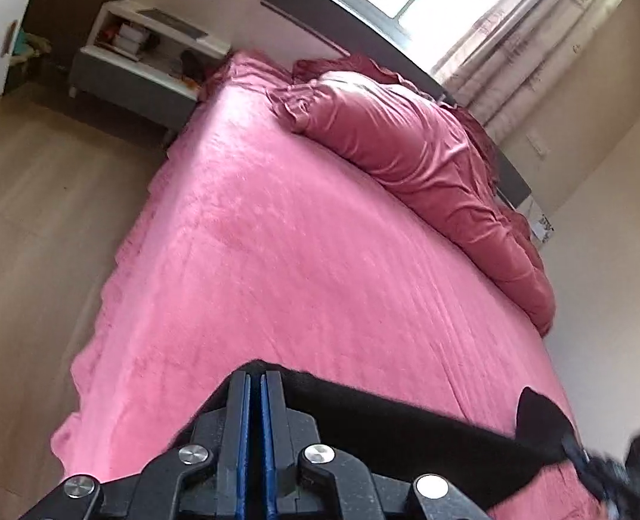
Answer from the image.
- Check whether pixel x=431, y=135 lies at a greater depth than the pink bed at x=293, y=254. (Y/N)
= Y.
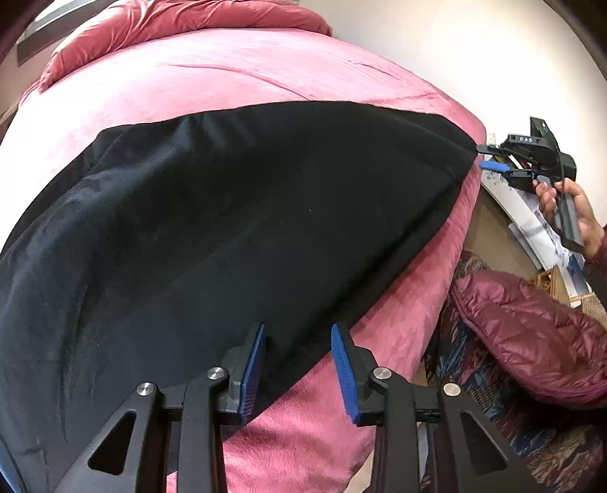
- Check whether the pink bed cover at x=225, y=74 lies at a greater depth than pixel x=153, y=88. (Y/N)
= Y.
